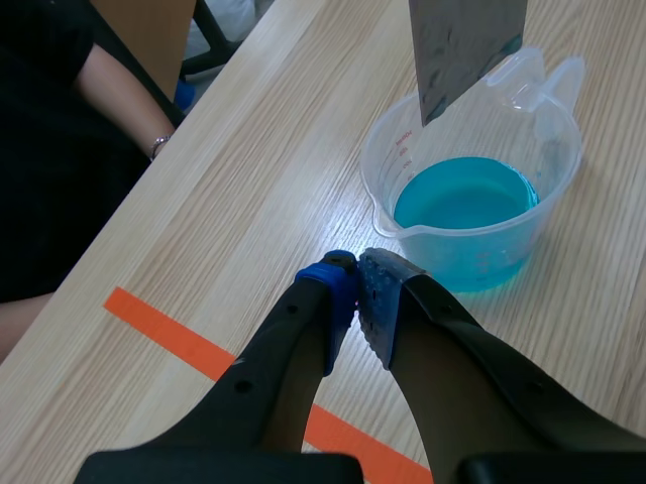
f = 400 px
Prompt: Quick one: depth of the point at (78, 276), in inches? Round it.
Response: Estimated at 14 in.

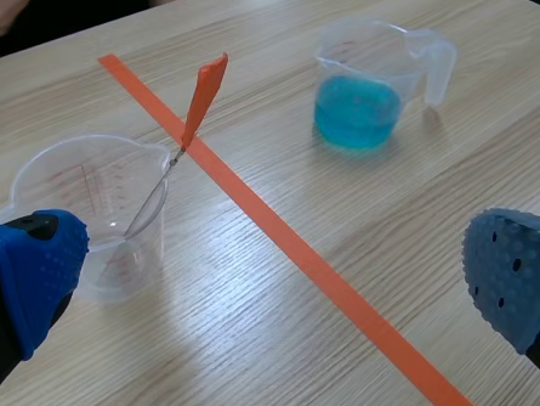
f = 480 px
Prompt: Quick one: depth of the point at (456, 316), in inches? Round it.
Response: Estimated at 14 in.

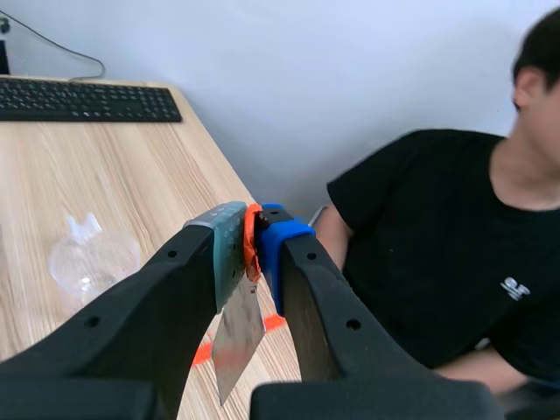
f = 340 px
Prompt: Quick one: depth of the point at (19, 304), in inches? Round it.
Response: Estimated at 16 in.

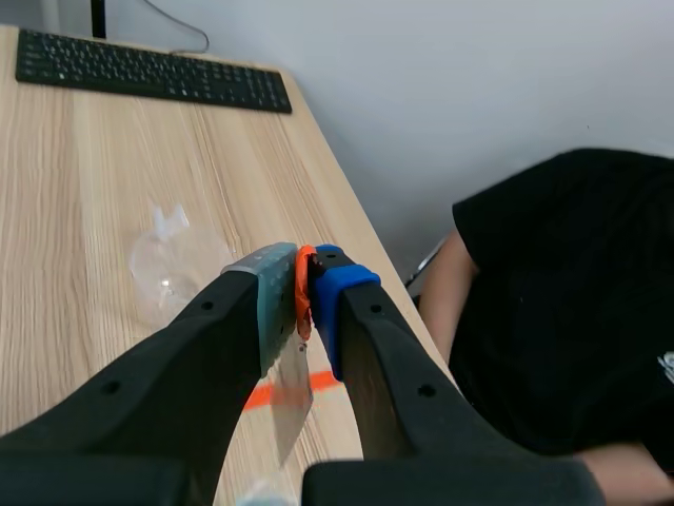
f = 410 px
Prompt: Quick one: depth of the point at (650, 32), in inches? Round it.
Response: Estimated at 26 in.

